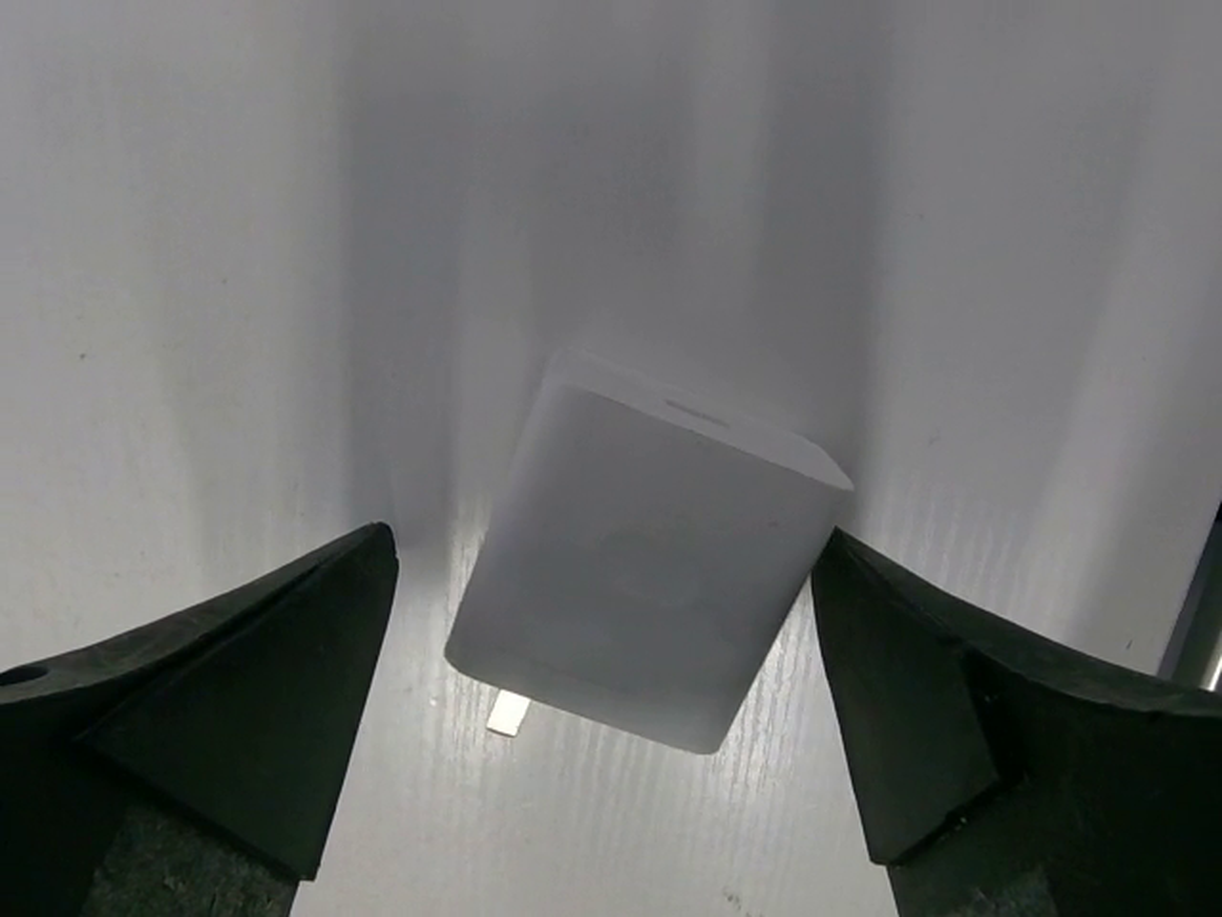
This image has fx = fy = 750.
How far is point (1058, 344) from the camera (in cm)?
14.4
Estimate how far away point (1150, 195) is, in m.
0.14
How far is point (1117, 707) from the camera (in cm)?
6.5
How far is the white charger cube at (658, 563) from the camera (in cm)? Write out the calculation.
Real size ≈ 5.3 cm
Edges: (498, 503), (787, 612)
Size in pixels = √((787 − 498)² + (612 − 503)²) = 309 px
Distance = focal length × real size / size in pixels = 750 × 5.3 / 309 = 12.9 cm
